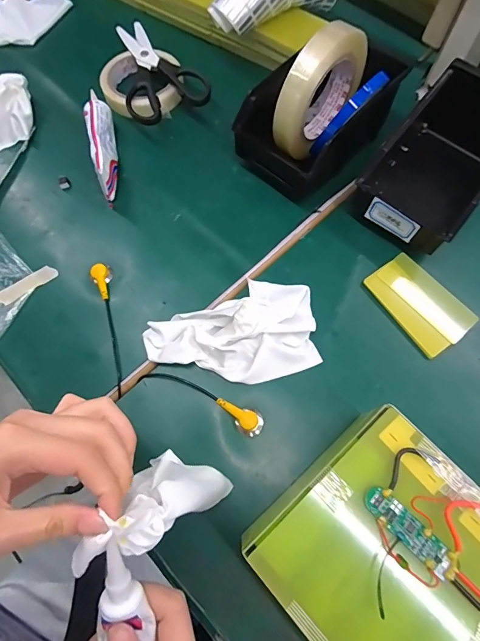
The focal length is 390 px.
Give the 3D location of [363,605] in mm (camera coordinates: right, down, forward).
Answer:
(74, 171, 232)

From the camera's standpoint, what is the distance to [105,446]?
0.227 meters

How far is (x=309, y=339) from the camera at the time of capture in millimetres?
363

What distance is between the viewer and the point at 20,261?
1.312 ft

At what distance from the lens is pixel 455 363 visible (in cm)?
35.6

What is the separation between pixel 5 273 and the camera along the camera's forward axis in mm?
393

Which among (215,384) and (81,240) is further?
(81,240)

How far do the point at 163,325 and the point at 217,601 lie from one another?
22.4 centimetres

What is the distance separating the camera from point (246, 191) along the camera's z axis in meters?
0.427

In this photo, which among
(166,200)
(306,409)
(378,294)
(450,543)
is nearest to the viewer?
(450,543)

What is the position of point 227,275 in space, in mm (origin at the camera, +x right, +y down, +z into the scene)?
(-13, -46, 388)

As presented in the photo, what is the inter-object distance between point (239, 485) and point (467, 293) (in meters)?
0.286

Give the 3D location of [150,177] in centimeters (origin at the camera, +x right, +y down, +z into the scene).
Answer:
(-10.1, -16.1, 43.6)

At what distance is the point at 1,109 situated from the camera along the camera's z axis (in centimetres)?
44.6

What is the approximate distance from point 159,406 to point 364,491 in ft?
0.593

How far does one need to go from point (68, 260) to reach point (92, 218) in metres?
0.058

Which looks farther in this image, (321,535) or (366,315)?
(366,315)

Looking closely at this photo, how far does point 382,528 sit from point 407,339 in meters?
0.180

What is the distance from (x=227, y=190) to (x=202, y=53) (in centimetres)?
23.3

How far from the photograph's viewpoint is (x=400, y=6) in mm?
545

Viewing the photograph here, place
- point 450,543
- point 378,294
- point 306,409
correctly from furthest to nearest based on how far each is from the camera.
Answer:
point 378,294 > point 306,409 > point 450,543

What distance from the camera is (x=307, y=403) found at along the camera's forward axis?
1.138ft
